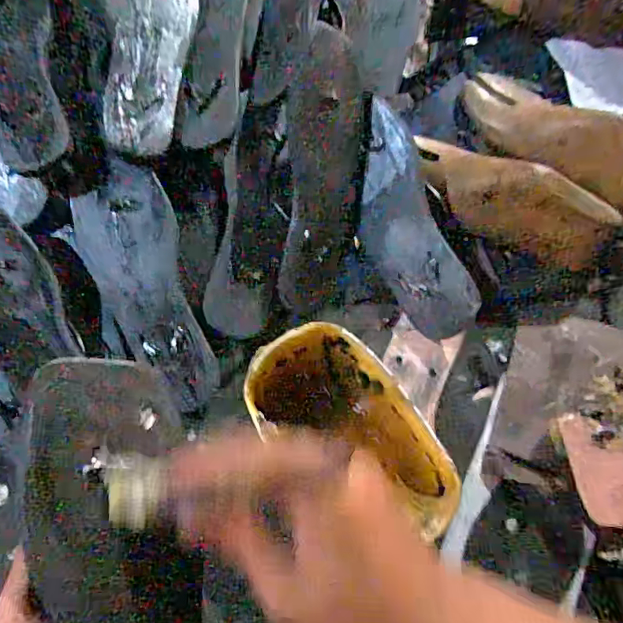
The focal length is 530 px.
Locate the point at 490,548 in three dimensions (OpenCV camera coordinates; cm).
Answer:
(16.7, 22.3, 49.3)

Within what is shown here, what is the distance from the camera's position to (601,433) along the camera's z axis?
0.494 meters

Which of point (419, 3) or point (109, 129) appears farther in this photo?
point (419, 3)

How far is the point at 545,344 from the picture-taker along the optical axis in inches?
21.11

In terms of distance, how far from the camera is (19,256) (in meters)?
0.477

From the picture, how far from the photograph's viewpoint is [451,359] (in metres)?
0.545

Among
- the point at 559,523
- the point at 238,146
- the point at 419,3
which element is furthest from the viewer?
the point at 419,3

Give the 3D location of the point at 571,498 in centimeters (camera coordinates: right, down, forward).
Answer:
(23.2, 16.9, 48.3)

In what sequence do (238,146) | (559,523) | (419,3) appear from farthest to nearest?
1. (419,3)
2. (238,146)
3. (559,523)

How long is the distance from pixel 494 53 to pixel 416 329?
1.162 feet

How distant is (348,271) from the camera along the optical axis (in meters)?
0.545

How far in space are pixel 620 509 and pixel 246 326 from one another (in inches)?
14.80

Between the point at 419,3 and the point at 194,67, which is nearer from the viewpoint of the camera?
the point at 194,67

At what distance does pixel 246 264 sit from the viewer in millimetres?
528

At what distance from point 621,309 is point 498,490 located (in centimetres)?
23.1

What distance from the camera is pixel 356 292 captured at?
54.6 centimetres

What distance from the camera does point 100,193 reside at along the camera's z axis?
1.673 ft

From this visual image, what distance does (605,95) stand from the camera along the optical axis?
659 mm

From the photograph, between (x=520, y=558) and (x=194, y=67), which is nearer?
(x=520, y=558)

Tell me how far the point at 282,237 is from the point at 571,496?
1.175 ft

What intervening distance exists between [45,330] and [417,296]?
360mm

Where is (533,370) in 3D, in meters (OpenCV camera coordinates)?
(0.213, 0.059, 0.530)

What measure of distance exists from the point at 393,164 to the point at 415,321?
0.157m
